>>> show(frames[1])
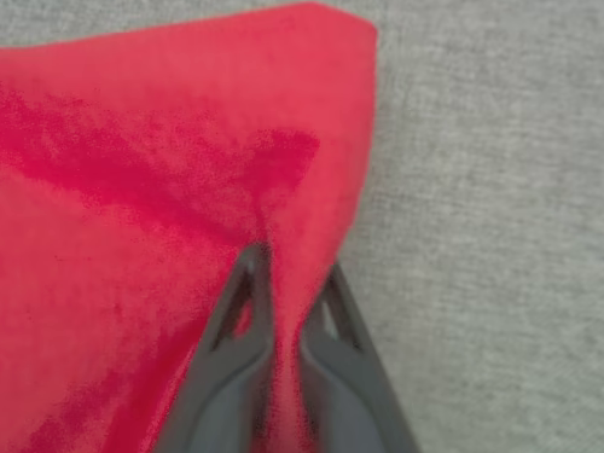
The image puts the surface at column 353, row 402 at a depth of 70 millimetres.
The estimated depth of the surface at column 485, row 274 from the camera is 108 millimetres.
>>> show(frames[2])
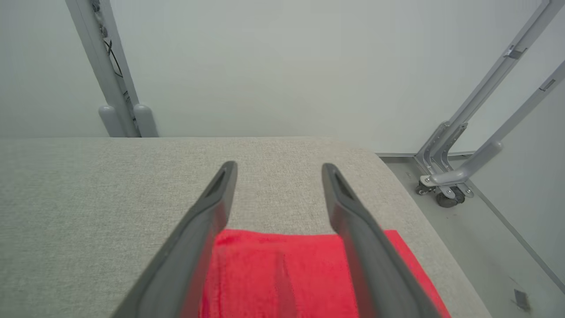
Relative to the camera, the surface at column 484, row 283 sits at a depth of 577 millimetres.
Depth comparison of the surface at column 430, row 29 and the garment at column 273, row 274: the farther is the surface at column 430, row 29.
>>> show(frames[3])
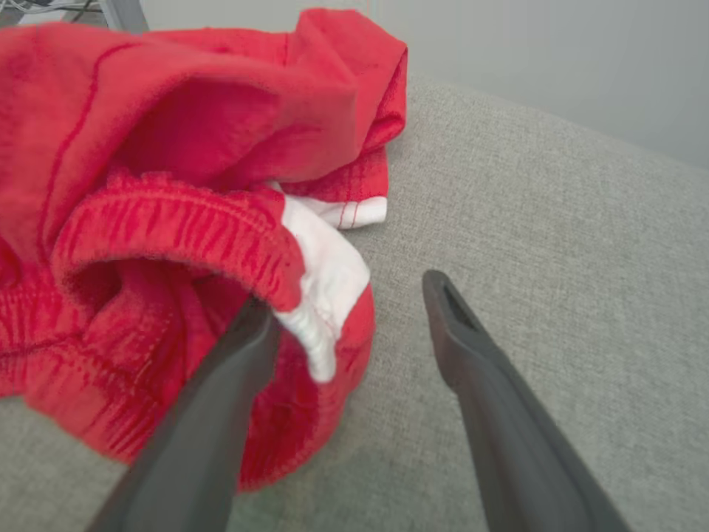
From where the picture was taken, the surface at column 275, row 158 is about 108 millimetres away.
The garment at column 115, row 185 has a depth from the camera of 84 millimetres.
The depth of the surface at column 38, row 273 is 105 millimetres.
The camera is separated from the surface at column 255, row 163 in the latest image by 107 millimetres.
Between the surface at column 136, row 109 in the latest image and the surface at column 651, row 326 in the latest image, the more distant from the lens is the surface at column 651, row 326 in the latest image.
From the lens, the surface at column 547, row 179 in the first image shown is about 113 millimetres away.
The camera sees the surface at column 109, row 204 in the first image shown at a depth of 114 millimetres.
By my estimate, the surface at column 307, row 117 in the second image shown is 639 millimetres from the camera.
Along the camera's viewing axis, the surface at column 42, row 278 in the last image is 106 millimetres out.
